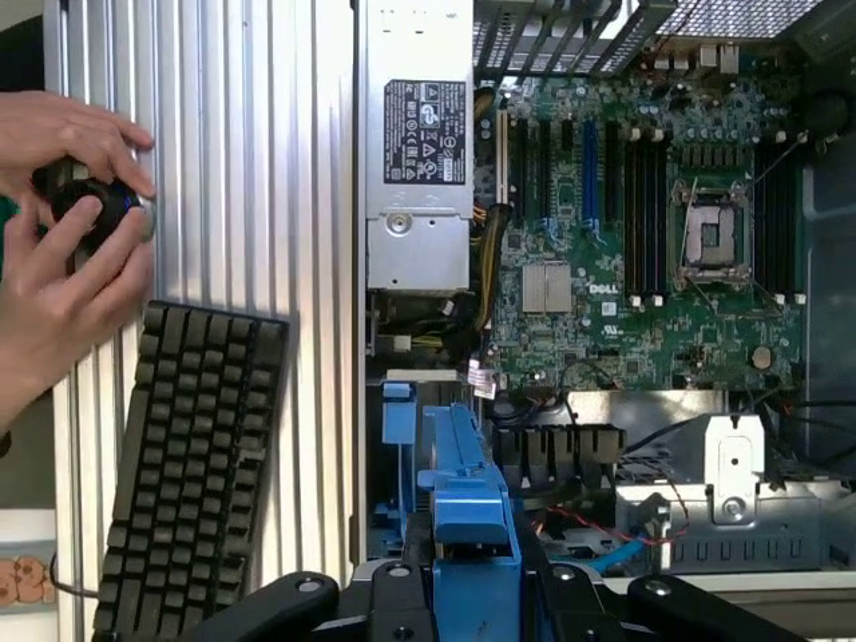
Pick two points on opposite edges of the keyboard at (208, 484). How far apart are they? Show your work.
Real size ≈ 12.3 cm
Opposite edges: (119, 469), (259, 493)
Apparent size = sqrt((259 - 119)^2 + (493 - 469)^2) = 142 px
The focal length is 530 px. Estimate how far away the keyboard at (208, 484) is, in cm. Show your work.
Depth = focal length * real size / apparent size = 530 * 12.3 / 142 = 45.9 cm
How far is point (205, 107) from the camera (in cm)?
48.2
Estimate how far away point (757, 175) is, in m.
0.486
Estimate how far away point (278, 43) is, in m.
0.480
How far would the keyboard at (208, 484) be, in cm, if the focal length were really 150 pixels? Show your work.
Depth = focal length * real size / apparent size = 150 * 12.3 / 142 = 13.0 cm
